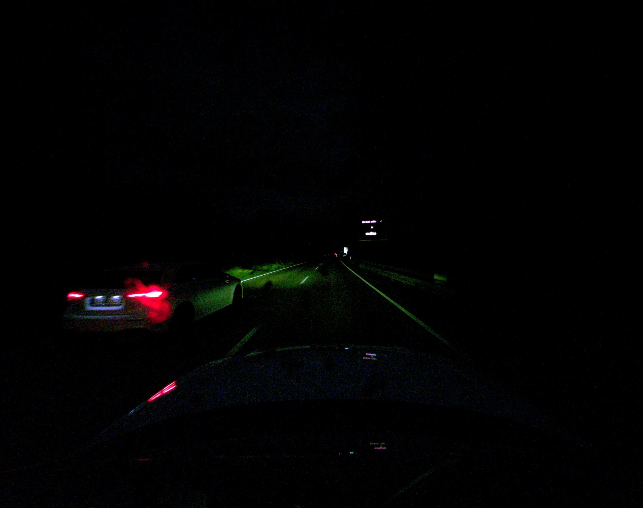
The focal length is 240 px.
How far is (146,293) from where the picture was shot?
147 inches

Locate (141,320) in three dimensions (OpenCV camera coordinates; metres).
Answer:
(-2.67, 0.97, 3.48)

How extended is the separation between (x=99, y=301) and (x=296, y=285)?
9243 millimetres

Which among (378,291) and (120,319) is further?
(378,291)

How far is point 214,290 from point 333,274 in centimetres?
1253

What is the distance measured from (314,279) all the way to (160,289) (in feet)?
35.7

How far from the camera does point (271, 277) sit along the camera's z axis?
15.9 m

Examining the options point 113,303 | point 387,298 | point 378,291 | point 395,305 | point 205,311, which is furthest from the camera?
point 378,291

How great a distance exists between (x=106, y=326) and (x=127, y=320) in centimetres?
26

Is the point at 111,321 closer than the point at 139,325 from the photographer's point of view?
Yes

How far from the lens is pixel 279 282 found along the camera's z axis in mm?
13059

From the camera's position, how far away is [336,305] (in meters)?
7.15

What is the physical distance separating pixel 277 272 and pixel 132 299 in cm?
1747

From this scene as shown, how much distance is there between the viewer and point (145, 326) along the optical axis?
3534mm

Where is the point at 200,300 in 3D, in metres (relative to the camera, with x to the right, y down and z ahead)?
(-2.67, 1.01, 5.13)

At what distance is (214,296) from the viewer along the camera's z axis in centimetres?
576

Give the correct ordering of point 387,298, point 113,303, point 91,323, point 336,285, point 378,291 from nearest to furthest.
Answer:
point 91,323
point 113,303
point 387,298
point 378,291
point 336,285

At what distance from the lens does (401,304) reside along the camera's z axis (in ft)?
23.6

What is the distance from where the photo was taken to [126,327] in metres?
3.24

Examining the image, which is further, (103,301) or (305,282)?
(305,282)

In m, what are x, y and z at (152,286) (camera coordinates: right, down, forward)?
(-2.80, 0.54, 3.90)

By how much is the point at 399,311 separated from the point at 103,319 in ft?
19.2

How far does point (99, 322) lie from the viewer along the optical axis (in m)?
3.01
